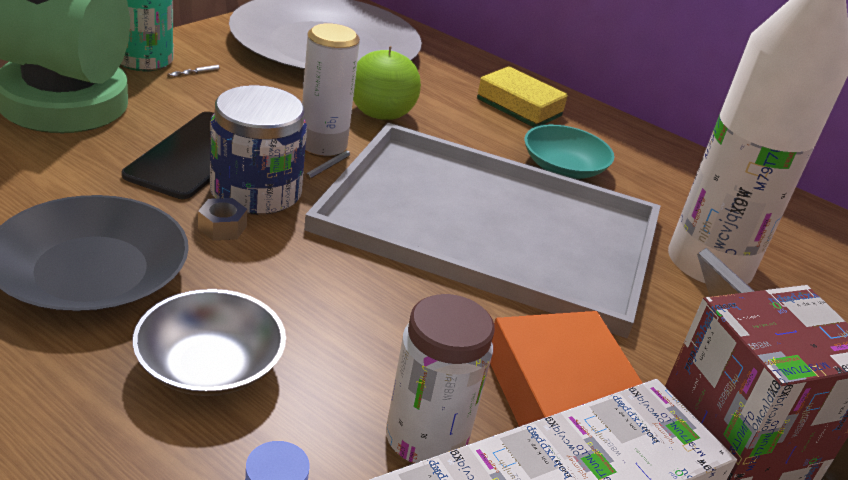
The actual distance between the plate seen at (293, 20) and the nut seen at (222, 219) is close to 0.522 metres.
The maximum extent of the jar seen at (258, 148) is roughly 0.123 metres.
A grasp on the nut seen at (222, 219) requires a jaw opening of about 0.043 metres.
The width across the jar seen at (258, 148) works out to 0.087 metres.
